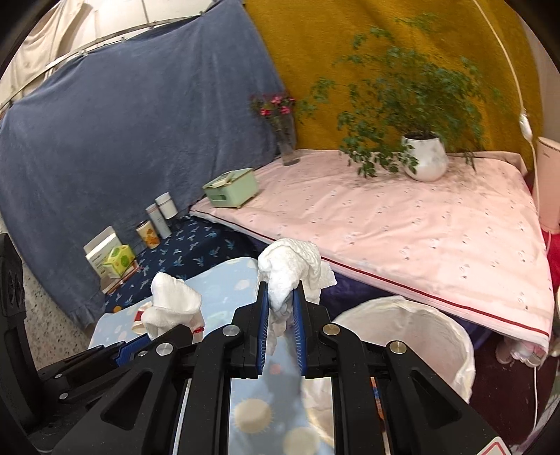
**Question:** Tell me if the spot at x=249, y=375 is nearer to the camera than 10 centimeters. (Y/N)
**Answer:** Y.

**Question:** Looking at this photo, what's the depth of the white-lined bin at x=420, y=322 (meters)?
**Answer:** Approximately 0.283 meters.

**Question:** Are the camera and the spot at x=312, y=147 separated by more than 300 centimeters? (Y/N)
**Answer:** N.

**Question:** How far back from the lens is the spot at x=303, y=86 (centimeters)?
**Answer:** Approximately 89.0 centimeters.

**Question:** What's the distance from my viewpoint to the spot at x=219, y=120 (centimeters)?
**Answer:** Approximately 103.6 centimeters.

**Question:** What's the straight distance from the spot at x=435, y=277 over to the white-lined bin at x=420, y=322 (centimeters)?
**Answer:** Approximately 8.0 centimeters.

